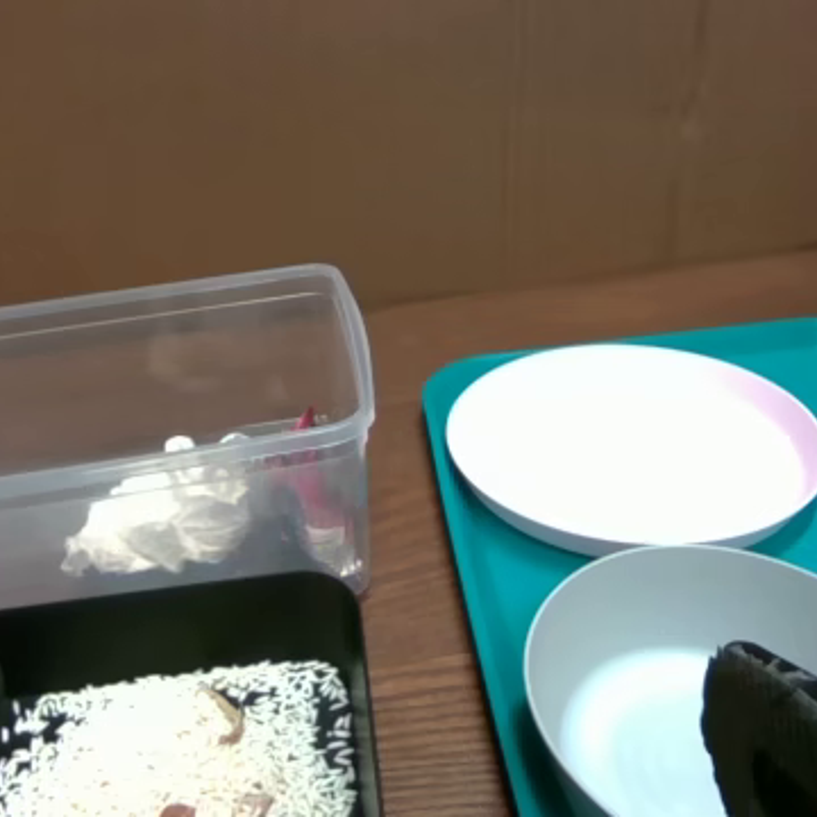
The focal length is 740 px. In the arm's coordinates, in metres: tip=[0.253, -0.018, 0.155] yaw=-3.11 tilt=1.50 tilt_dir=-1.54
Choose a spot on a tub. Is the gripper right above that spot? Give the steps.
Tub: at (39, 409)
Where the gripper would land: below the picture
Offset right in the picture ~ -0.202 m
Offset up in the picture ~ 0.317 m
Picture right, in the arm's axes = (cos(yaw), sin(yaw)) = (cos(-3.11), sin(-3.11)) = (-1.000, -0.032)
Picture up, in the arm's axes = (-sin(yaw), cos(yaw)) = (0.032, -1.000)
Move = offset right * picture right + offset up * picture up = -0.202 * (-1.000, -0.032) + 0.317 * (0.032, -1.000) = (0.212, -0.311) m
Target = tip + move = (0.253, -0.018) + (0.212, -0.311) = (0.465, -0.329) m
Distance to move = sqrt(0.212**2 + (-0.311)**2) = 0.376 m
Lined up (within 0.02 m)? 0.376 >= 0.02, so no
